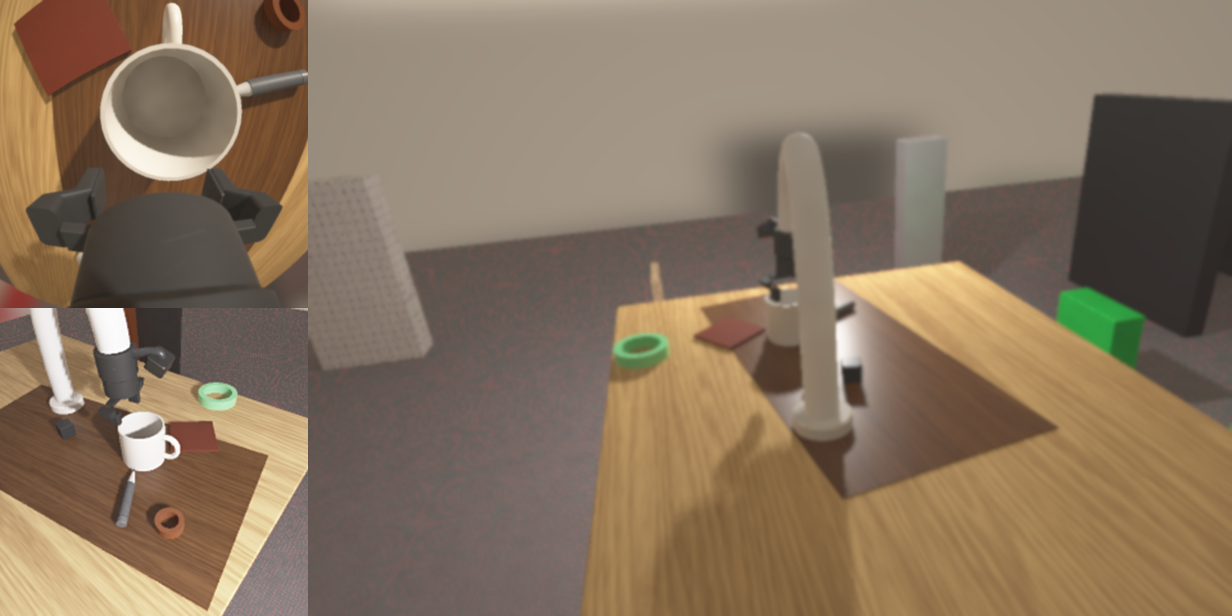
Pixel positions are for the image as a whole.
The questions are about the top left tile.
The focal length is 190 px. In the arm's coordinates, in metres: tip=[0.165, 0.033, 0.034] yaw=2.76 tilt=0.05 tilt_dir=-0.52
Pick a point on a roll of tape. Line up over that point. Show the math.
Roll of tape: pixel (278, 18)
Going straight down, the gripper lands at: (154, 133)
Gap right in the picture ≈ 0.128 m
Gap up in the picture ≈ 0.142 m
Picture right, in the arm's axes = (cos(yaw), sin(yaw)) = (cos(2.76), sin(2.76)) = (-0.928, 0.372)
Picture up, in the arm's axes = (-sin(yaw), cos(yaw)) = (-0.372, -0.928)
Move = gap right * picture right + gap up * picture up = 0.128 * (-0.928, 0.372) + 0.142 * (-0.372, -0.928) = (-0.172, -0.084) m
New position = tip + move = (0.165, 0.033) + (-0.172, -0.084) = (-0.007, -0.051) m
Distance to move = sqrt((-0.172)^2 + (-0.084)^2) = 0.191 m
Lined up already (within 0.02 m)? 0.191 >= 0.02, so no
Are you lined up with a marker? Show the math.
Marker: pixel (273, 83)
Going straight down, the gripper lands at: (154, 133)
Gap right in the picture ≈ 0.125 m
Gap up in the picture ≈ 0.069 m
Picture right, in the arm's axes = (cos(yaw), sin(yaw)) = (cos(2.76), sin(2.76)) = (-0.928, 0.372)
Picture up, in the arm's axes = (-sin(yaw), cos(yaw)) = (-0.372, -0.928)
Move = gap right * picture right + gap up * picture up = 0.125 * (-0.928, 0.372) + 0.069 * (-0.372, -0.928) = (-0.142, -0.018) m
New position = tip + move = (0.165, 0.033) + (-0.142, -0.018) = (0.023, 0.015) m
Distance to move = sqrt((-0.142)^2 + (-0.018)^2) = 0.143 m
Lined up (within 0.02 m)? 0.143 >= 0.02, so no
